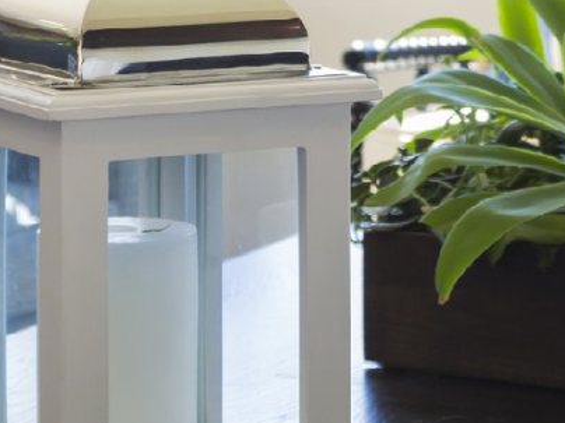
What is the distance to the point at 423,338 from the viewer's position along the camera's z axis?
1141 mm

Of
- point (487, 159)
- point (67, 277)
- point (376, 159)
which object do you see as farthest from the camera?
point (376, 159)

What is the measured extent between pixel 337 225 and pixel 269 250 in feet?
0.12

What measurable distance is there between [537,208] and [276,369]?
267 millimetres

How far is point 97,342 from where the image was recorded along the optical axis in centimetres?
71

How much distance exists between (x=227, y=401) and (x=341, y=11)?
2.92m

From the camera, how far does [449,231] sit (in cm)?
104

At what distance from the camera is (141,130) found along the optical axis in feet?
2.30

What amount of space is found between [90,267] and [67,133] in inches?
2.3

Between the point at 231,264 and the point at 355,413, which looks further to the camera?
the point at 355,413

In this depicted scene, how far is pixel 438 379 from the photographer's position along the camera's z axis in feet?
3.75

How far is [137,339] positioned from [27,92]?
122 millimetres

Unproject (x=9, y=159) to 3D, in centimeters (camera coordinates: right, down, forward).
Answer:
(-12, -2, 75)

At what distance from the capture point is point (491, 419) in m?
1.04

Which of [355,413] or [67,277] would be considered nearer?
[67,277]

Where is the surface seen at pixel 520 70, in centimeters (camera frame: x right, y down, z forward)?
(15, -9, 106)

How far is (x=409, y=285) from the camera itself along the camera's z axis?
3.72 feet

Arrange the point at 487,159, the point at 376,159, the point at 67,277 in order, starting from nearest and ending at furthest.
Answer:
the point at 67,277 < the point at 487,159 < the point at 376,159

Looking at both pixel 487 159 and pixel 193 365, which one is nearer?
pixel 193 365

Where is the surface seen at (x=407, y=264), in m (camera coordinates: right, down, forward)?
(0.09, 0.04, 1.13)

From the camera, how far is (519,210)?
972mm

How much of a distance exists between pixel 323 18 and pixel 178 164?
2.97 meters

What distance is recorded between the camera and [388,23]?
3610 mm
